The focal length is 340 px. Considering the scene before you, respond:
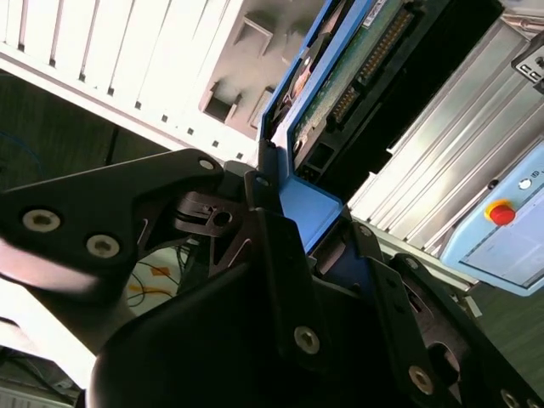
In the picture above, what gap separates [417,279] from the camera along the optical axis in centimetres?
11.7

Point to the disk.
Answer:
(357, 69)

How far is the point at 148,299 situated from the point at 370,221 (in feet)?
4.709

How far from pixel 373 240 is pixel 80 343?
3.93 inches

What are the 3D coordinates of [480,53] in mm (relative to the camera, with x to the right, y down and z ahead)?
(263, -188, 418)

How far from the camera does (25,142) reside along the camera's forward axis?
143.3cm

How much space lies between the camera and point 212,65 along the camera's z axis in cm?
44.0

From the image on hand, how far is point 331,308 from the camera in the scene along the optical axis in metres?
0.088

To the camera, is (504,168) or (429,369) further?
(504,168)

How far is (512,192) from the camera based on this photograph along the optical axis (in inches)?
18.48

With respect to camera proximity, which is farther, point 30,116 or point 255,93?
point 30,116

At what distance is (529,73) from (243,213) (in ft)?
1.122

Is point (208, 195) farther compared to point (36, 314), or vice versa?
point (208, 195)

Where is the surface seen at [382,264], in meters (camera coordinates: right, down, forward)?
(0.036, 0.020, 0.107)

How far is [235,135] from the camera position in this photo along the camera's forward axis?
0.491 metres

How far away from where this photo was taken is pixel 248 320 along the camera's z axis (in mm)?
72

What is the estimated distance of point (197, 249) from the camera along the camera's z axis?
1.308 metres

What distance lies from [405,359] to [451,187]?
0.515 metres
